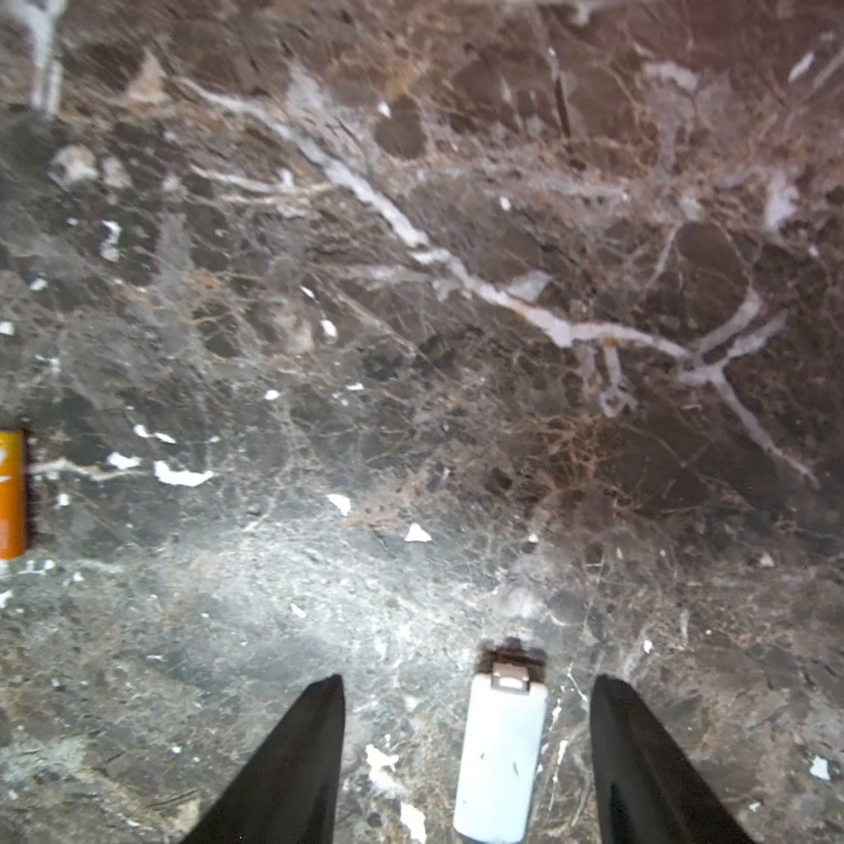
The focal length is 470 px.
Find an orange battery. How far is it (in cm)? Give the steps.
Pixel: (2, 444)
Opposite edges: (3, 431), (6, 560)
Span in pixels = sqrt((6 - 3)**2 + (560 - 431)**2) = 129 px
Physical span ~ 4.3 cm
Distance = focal length * physical span / span in pixels = 470 * 4.3 / 129 = 15.7 cm
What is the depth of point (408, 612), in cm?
16.3
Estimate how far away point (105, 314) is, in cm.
16.3
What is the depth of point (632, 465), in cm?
15.1
